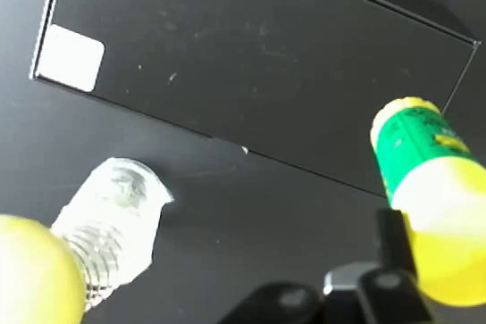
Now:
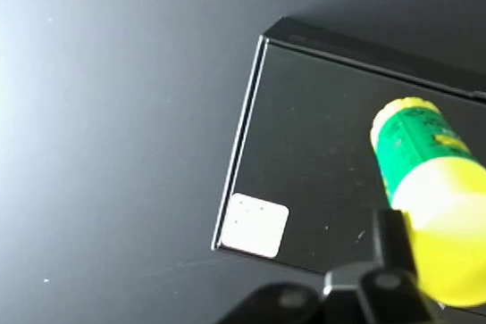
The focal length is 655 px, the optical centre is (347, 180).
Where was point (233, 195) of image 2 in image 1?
[50, 27]
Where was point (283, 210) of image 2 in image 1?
[99, 46]
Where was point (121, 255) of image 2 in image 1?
out of view
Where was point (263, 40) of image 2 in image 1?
out of view
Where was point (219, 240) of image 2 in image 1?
[36, 70]
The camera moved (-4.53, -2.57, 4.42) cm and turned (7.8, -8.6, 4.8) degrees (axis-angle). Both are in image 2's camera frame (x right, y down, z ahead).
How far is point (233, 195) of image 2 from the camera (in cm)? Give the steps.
In image 1: (50, 27)
Lens distortion: small
Without the rotation = (50, 27) rotated by (-7.8, 8.6, -4.8) degrees = (159, 144)
Shift in x = 159 - 233 = -74 px
Pixels from centre = 159 - 347 = -188 px
Depth = (focal length * move right - pixels from centre * move ahead) / shift = (655 * (-4.53) - (-188) * 4.42) / (-74) = (-2967.15 - (-830.96)) / (-74) = -2136.19 / (-74) = 28.9 cm
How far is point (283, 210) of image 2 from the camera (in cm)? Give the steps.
In image 1: (99, 46)
Lens distortion: small
Without the rotation = (99, 46) rotated by (-7.8, 8.6, -4.8) degrees = (203, 157)
Shift in x = 203 - 283 = -80 px
Pixels from centre = 203 - 347 = -144 px
Depth = (focal length * move right - pixels from centre * move ahead) / shift = (655 * (-4.53) - (-144) * 4.42) / (-80) = (-2967.15 - (-636.48)) / (-80) = -2330.67 / (-80) = 29.1 cm
